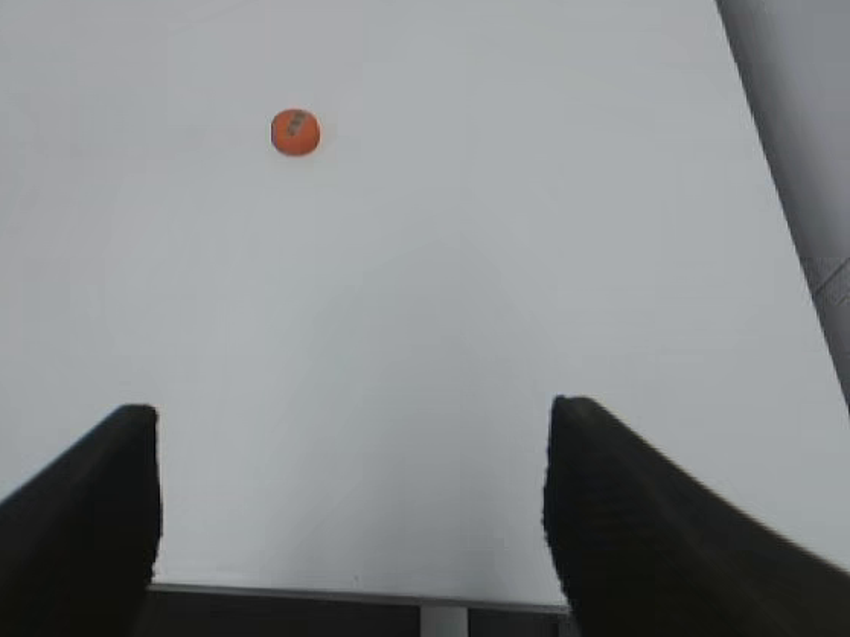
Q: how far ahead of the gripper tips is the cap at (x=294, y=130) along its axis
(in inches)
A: 13.8 inches.
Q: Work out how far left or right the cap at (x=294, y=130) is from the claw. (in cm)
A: Left: 3.2 centimetres.
